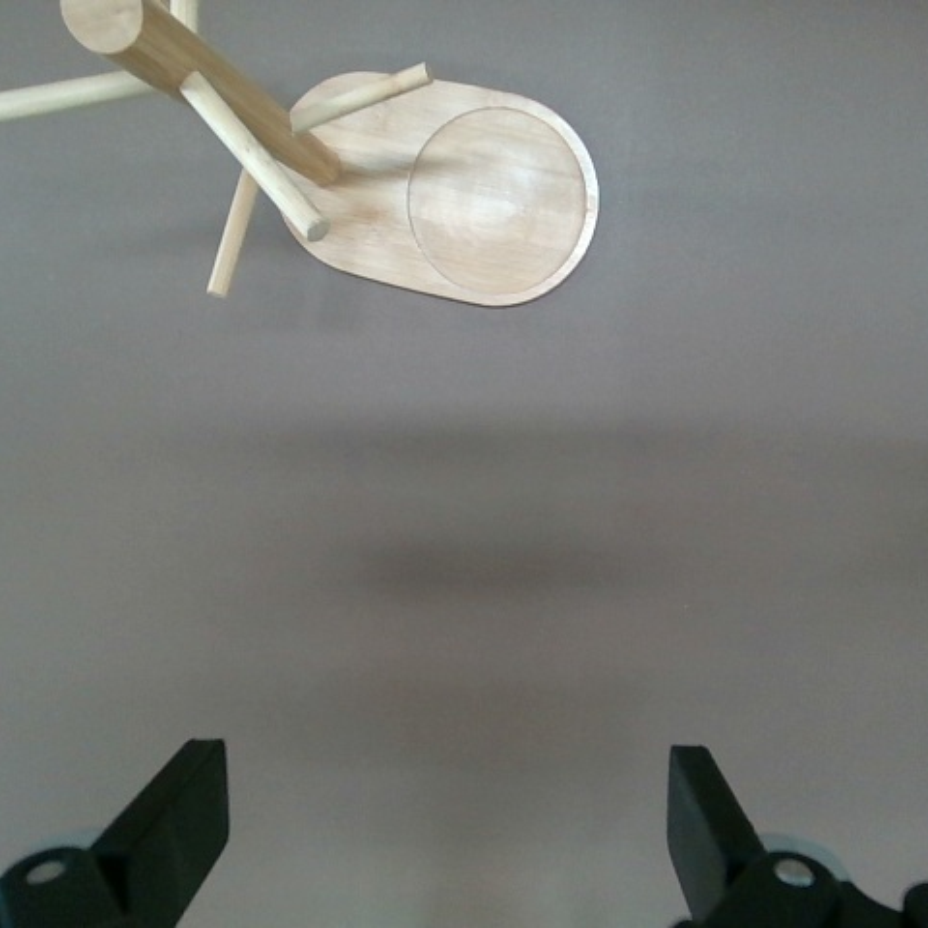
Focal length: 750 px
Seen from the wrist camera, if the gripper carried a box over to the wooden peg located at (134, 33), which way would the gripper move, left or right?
left
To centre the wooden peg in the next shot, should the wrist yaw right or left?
left
